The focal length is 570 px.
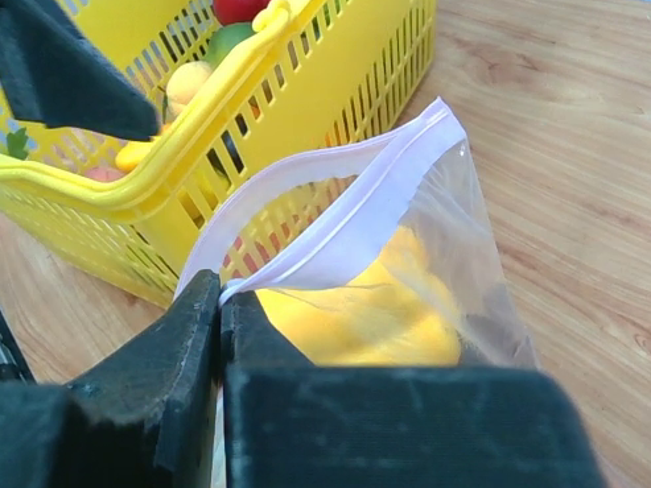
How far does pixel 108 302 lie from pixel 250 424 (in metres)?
0.547

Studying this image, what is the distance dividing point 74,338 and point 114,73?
15.40 inches

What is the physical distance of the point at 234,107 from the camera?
305 mm

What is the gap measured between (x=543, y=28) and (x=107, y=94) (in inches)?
22.00

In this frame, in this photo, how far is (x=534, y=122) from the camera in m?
0.555

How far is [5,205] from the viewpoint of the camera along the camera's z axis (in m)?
0.407

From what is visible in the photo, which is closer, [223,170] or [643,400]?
[223,170]

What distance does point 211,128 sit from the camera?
0.964 ft

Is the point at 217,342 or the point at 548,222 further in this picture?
the point at 548,222

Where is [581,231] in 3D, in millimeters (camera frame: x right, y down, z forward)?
(198, -11, 475)

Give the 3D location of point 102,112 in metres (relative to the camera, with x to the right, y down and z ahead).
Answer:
(-0.087, -0.051, 0.209)

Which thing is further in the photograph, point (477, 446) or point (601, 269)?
point (601, 269)

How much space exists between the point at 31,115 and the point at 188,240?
0.122 metres

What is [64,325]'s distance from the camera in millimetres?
531

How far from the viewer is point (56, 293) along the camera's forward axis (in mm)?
558

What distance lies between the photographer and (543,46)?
614 millimetres

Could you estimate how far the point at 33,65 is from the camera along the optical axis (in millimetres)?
203
